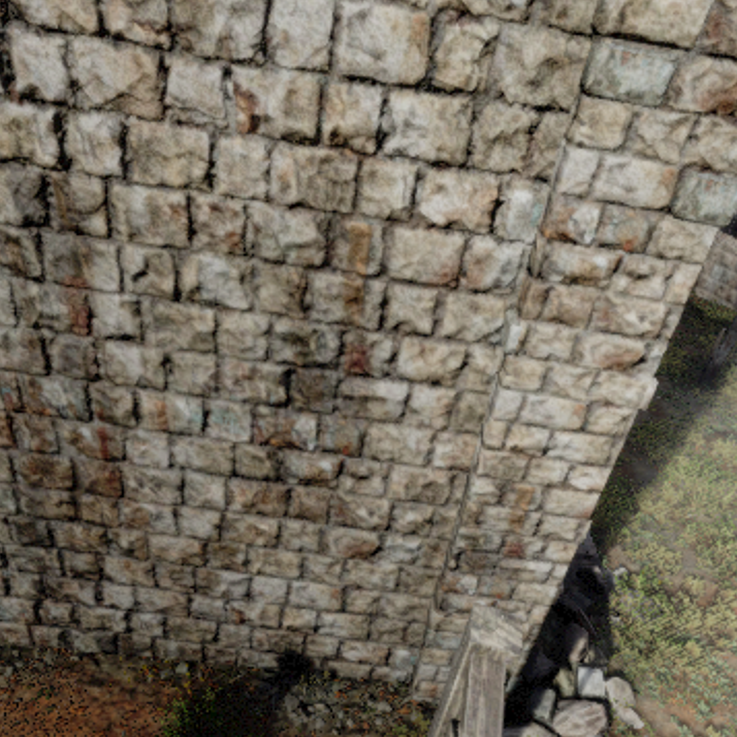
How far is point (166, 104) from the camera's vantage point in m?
5.31

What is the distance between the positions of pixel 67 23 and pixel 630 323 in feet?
15.6

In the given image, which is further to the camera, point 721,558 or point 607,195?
point 721,558

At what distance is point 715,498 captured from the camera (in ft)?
41.9

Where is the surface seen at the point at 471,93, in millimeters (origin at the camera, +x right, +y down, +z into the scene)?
(743, -1914, 5183)

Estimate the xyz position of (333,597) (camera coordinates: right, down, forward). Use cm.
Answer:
(-43, 282, 770)

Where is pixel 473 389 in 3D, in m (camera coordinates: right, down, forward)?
(0.99, 0.24, 6.31)

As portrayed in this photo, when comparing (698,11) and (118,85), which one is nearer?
(698,11)

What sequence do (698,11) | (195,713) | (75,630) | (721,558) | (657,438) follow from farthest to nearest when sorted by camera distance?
(657,438) > (721,558) > (75,630) > (195,713) > (698,11)

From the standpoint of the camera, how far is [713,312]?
75.2 ft

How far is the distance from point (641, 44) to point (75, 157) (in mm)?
4160

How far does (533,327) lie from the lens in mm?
5694

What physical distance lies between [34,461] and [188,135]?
382 cm

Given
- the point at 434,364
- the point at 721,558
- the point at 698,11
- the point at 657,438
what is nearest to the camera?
the point at 698,11

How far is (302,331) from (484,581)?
3.43 meters

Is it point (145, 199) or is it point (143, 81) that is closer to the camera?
point (143, 81)

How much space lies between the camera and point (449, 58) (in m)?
5.08

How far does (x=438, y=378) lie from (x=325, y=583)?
303 centimetres

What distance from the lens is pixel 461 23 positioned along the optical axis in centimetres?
498

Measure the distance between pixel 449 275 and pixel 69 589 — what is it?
5989mm

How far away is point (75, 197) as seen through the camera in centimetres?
565

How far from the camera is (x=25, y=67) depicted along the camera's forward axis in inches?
206

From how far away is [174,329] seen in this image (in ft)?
20.2
